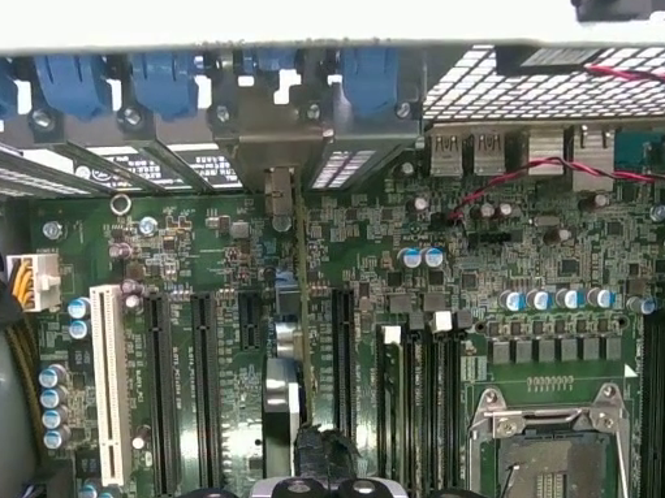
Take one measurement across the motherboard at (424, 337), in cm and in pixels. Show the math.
Real span ≈ 27.5 cm
Edge pixels: (39, 325), (644, 344)
Apparent span = √((644 − 39)² + (344 − 325)²) = 605 px
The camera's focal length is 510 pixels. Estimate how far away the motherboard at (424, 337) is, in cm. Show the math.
Depth = focal length × real span ÷ apparent span = 510 × 27.5 ÷ 605 = 23.2 cm
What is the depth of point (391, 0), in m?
0.074
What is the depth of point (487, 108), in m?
0.175
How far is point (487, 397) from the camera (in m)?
0.233
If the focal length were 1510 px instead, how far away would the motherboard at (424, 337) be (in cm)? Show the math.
Depth = focal length × real span ÷ apparent span = 1510 × 27.5 ÷ 605 = 68.6 cm
